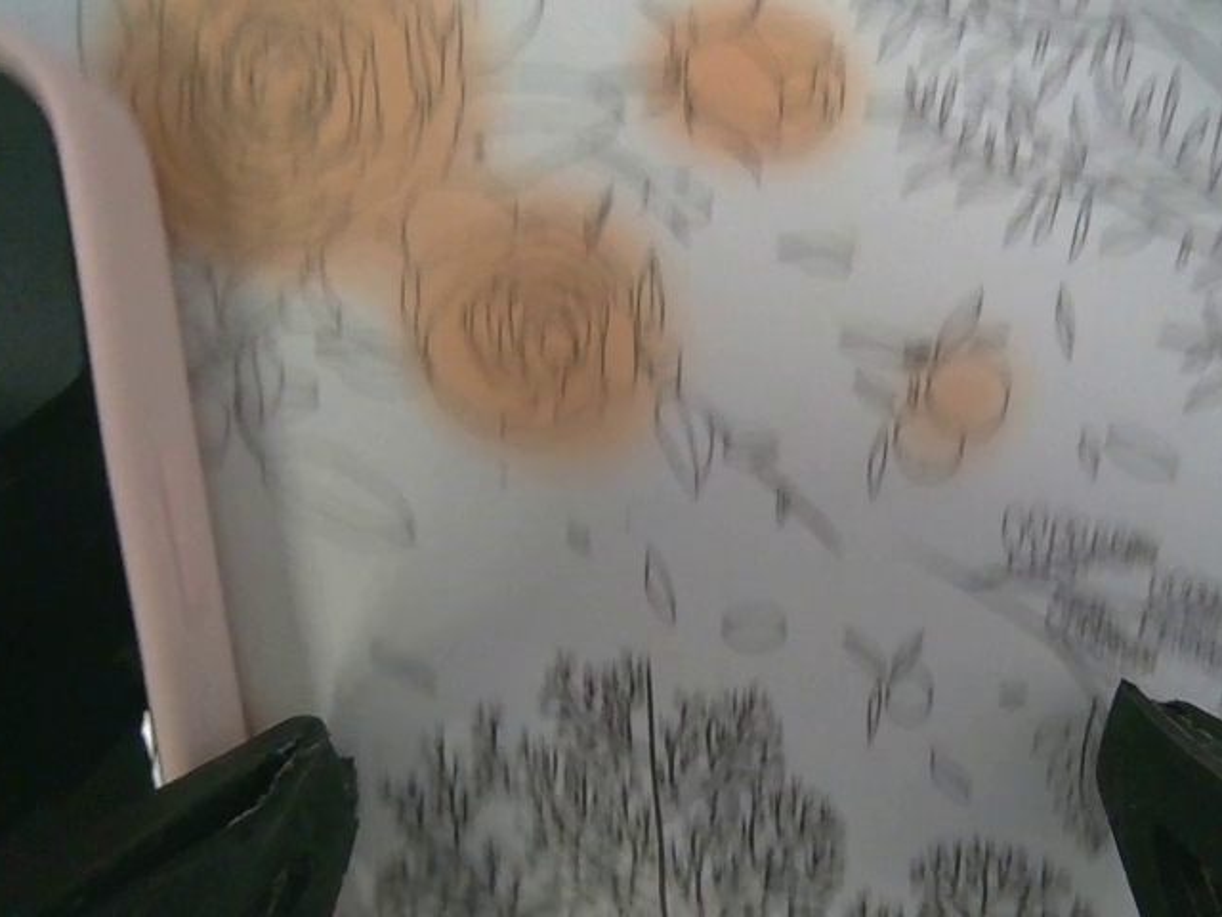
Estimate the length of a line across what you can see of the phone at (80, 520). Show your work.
True size: about 7.8 cm
Opposite edges: (80, 77), (80, 784)
Size in the image = 784 - 77 = 707 px
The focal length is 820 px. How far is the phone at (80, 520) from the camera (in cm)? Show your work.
Depth = focal length * true size / size in the image = 820 * 7.8 / 707 = 9.0 cm
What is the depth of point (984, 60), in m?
0.10
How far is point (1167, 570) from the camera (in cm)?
9.8
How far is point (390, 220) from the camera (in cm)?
9.8
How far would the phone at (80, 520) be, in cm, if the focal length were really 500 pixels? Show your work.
Depth = focal length * true size / size in the image = 500 * 7.8 / 707 = 5.5 cm
